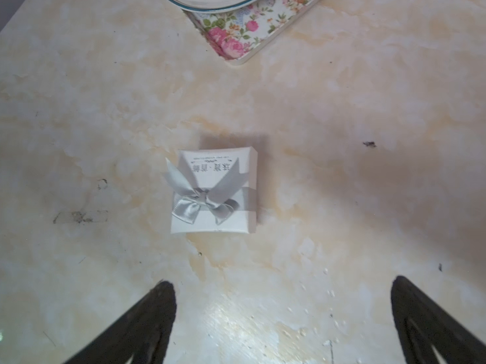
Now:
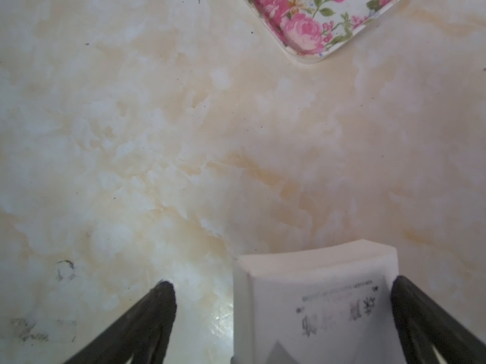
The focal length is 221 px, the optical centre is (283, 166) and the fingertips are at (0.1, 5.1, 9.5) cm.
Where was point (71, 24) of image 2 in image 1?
[106, 52]
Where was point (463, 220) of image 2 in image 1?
[315, 142]
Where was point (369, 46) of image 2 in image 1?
[269, 53]
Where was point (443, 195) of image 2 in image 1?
[305, 129]
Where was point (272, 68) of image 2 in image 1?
[216, 69]
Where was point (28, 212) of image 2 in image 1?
[81, 155]
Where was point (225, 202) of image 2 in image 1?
[190, 141]
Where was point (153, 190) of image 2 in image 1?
[150, 138]
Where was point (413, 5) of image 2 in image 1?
[294, 30]
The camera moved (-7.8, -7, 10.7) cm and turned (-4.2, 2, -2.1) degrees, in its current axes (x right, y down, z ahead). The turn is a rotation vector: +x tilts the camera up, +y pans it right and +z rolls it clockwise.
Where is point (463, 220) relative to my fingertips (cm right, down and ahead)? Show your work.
Match in image 1: (315, 142)
Lens distortion: small
Without the rotation = (315, 142) rotated by (4.2, -2, 2.1) degrees = (309, 127)
Disparity in x = 309 - 463 = -154 px
Pixels from centre = 309 - 283 = 26 px
Depth = (focal length * move right - pixels from centre * move ahead) / disparity = (221 * (-7.8) - 26 * 10.7) / (-154) = (-1723.8 - 278.2) / (-154) = -2002 / (-154) = 13.0 cm
Right of the camera: about 10.6 cm
Down from the camera: about 3.0 cm
From the fingertips = (right, down, depth) - fingertips = (10.6, 3.0, 13.0) - (0.1, 5.1, 9.5) = (10.5, -2.1, 3.5) cm
If I closed now, would that point be between the fingertips? no
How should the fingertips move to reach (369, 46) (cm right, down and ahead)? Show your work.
Match in image 1: (269, 53)
Lens distortion: small
Without the rotation = (269, 53) rotated by (4.2, -2, 2.1) degrees = (265, 31)
Disparity in x = 265 - 369 = -104 px
Pixels from centre = 265 - 283 = -18 px
Depth = (focal length * move right - pixels from centre * move ahead) / disparity = (221 * (-7.8) - (-18) * 10.7) / (-104) = (-1723.8 - (-192.6)) / (-104) = -1531.2 / (-104) = 14.7 cm
Right of the camera: about 5.7 cm
Down from the camera: about -7.5 cm
From the fingertips = (right, down, depth) - fingertips = (5.7, -7.5, 14.7) - (0.1, 5.1, 9.5) = (5.6, -12.6, 5.2) cm
If I closed now, would that point be between the fingertips? no
